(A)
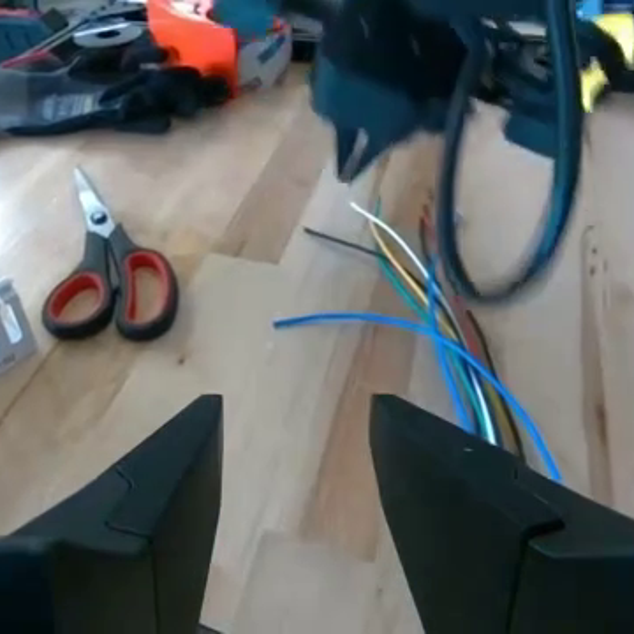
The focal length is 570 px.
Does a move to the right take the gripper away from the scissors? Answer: yes
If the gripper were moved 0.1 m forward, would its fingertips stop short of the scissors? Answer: yes
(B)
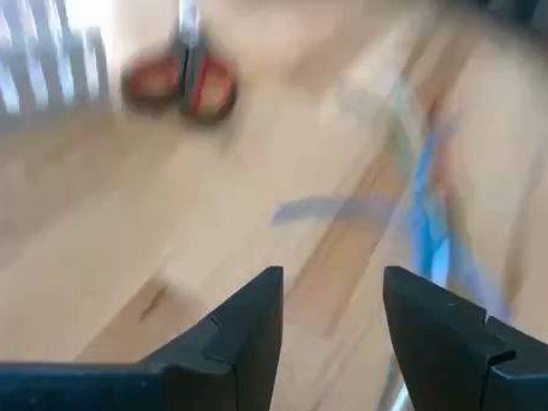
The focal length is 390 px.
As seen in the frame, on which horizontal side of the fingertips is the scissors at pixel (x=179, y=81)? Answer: left
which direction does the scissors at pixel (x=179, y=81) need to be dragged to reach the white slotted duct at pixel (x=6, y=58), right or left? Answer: left
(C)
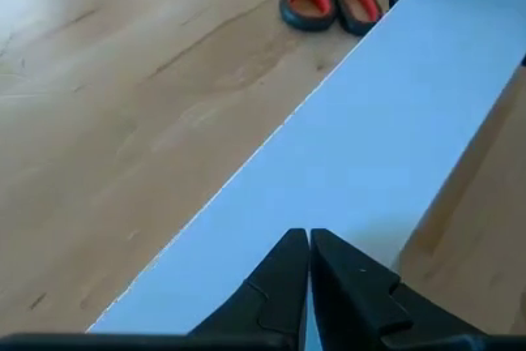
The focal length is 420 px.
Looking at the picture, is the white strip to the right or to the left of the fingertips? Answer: right
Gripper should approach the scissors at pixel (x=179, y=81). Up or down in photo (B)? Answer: up
